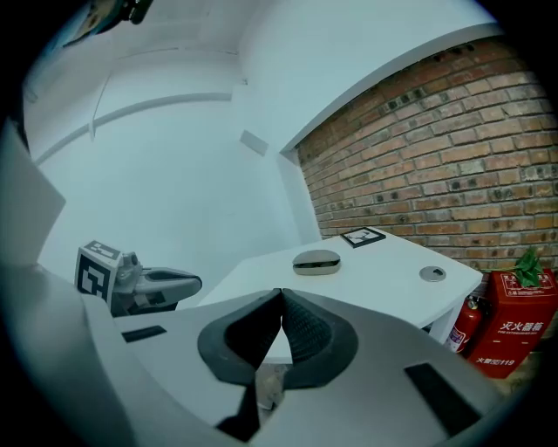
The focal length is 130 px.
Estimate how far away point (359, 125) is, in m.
0.533
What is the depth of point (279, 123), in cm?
82.0
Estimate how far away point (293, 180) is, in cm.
97.2
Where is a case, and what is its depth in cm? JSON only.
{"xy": [316, 261], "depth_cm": 39.2}
